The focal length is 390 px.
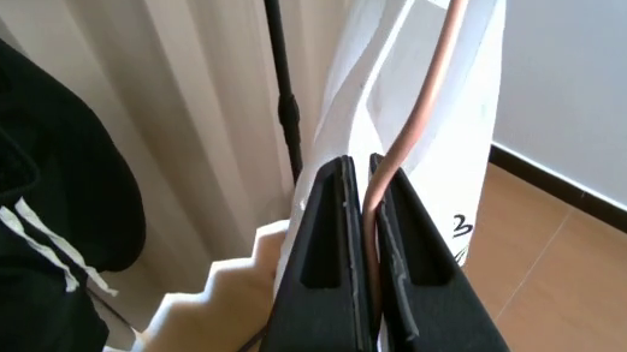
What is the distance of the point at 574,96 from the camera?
1.157 metres

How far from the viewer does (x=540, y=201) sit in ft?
4.774

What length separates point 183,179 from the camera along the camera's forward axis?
1.063 meters

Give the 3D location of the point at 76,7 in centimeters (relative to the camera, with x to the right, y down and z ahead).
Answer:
(-41.1, -29.2, 68.9)

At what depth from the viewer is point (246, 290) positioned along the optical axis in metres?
1.324

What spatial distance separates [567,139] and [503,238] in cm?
40.1

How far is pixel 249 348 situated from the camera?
1.164 meters

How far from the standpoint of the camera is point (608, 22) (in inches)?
38.94

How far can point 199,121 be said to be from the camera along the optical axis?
0.996 meters

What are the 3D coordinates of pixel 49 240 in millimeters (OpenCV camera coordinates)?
(-280, 69, 417)

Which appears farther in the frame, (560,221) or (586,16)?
(560,221)

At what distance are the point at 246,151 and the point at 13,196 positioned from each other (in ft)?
2.642

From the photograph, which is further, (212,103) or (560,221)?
(560,221)

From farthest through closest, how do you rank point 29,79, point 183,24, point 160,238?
point 160,238 → point 183,24 → point 29,79

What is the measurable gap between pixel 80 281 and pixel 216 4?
635mm

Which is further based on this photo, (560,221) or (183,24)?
(560,221)

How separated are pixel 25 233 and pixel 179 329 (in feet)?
3.171

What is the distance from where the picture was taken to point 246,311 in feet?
4.143

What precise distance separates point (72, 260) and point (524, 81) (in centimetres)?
133.1

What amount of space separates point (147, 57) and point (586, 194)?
1.444m

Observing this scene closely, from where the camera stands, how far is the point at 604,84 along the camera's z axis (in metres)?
1.075

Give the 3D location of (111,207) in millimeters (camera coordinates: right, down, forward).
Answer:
(-278, 43, 540)

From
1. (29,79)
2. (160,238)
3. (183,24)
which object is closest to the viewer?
(29,79)
